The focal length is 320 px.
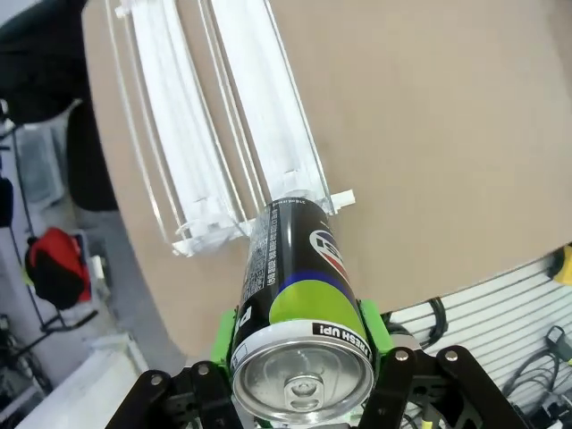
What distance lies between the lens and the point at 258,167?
396mm

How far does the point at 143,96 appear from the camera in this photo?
1.250ft

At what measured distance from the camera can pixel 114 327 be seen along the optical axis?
4.857ft

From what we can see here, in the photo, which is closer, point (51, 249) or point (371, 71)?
point (371, 71)

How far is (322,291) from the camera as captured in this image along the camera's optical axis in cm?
12.4

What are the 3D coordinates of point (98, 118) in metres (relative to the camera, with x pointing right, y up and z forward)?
(-0.280, 0.163, 0.391)

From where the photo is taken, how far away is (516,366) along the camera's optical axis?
1.931 ft

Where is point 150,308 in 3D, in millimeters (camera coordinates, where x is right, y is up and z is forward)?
(-688, -379, 1440)

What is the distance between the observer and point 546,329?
0.567 m

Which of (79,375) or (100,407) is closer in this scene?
(100,407)

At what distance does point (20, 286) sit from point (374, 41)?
2166 mm

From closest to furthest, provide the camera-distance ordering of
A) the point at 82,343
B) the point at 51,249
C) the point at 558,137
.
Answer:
the point at 558,137 → the point at 51,249 → the point at 82,343

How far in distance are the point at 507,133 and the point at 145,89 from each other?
1.645 ft

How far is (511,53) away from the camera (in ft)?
1.110

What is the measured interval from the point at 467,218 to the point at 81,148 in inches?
42.98

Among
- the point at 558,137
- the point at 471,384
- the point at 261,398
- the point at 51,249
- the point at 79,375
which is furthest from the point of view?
the point at 79,375

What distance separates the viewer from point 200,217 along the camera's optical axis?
1.340ft

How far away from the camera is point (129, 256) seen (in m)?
1.393

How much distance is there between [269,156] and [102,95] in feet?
0.876

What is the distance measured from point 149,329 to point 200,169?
135.2 cm

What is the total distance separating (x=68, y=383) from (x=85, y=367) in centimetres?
15.8

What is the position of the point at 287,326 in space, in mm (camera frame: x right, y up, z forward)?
(-2, -32, 106)

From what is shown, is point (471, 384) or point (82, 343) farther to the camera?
point (82, 343)
